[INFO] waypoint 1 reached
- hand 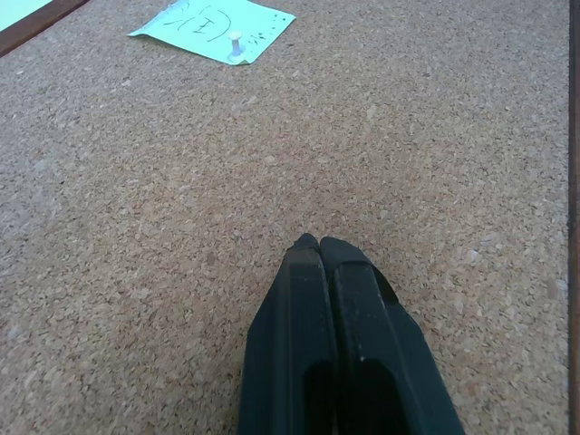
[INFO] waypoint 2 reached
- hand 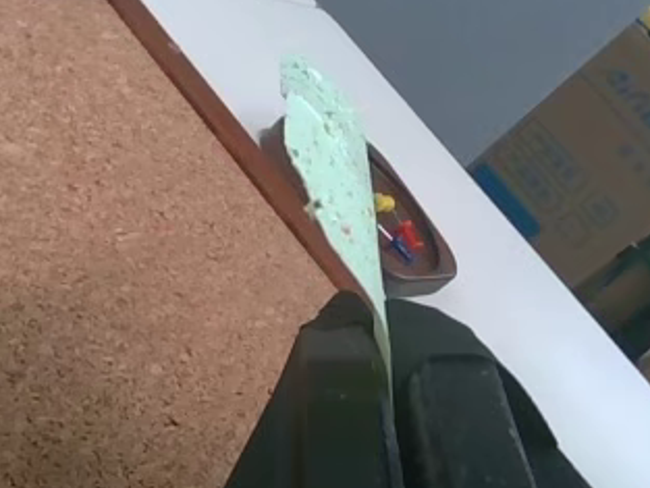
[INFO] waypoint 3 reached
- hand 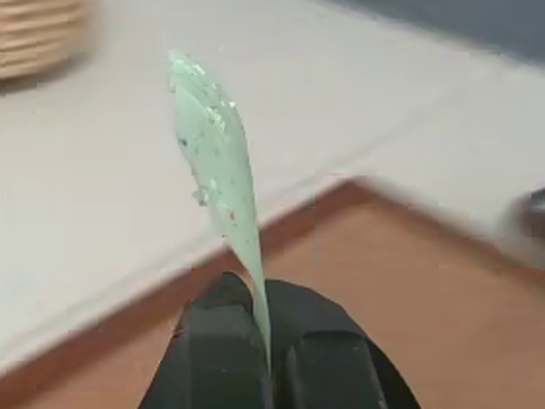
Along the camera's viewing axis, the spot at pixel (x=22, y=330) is 0.306 meters out.
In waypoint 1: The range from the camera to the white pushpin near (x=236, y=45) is 0.169 meters.
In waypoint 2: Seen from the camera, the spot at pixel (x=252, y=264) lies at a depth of 0.239 meters.
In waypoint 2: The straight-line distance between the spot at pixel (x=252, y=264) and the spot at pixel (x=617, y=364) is 0.371 meters.
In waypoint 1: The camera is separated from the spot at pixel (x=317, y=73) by 0.158 meters.
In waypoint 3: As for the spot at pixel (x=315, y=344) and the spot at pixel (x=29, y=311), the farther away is the spot at pixel (x=29, y=311).
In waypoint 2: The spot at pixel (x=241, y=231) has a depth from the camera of 0.248 meters.
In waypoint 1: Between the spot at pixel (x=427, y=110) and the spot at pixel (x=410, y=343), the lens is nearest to the spot at pixel (x=410, y=343).
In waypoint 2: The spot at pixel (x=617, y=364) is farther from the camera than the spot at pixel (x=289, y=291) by 0.289 meters.
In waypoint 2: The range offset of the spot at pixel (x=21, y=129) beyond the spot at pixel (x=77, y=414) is 0.047 meters.
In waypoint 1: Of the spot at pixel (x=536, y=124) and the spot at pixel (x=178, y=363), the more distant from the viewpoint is the spot at pixel (x=536, y=124).
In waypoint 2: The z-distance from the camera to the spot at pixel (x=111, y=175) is 0.215 meters.
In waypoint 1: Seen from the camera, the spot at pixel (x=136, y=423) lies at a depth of 0.083 meters.
